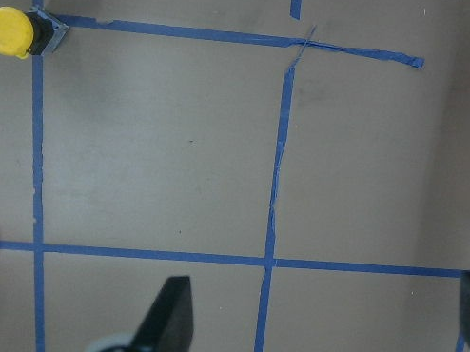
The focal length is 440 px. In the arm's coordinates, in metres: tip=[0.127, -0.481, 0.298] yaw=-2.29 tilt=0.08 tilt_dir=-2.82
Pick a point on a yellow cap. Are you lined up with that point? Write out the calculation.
Yellow cap: at (8, 28)
Spot straight below the gripper: (284, 140)
Offset right in the image ≈ -0.220 m
Offset up in the image ≈ 0.112 m
Image right, in the arm's axes = (cos(yaw), sin(yaw)) = (cos(-2.29), sin(-2.29)) = (-0.659, -0.752)
Image up, in the arm's axes = (-sin(yaw), cos(yaw)) = (0.752, -0.659)
Move = offset right × image right + offset up × image up = -0.220 × (-0.659, -0.752) + 0.112 × (0.752, -0.659) = (0.229, 0.092) m
Target = tip + move = (0.127, -0.481) + (0.229, 0.092) = (0.356, -0.389) m
Distance to move = √(0.229² + 0.092²) = 0.247 m
Lined up (within 0.02 m)? 0.247 ≥ 0.02, so no
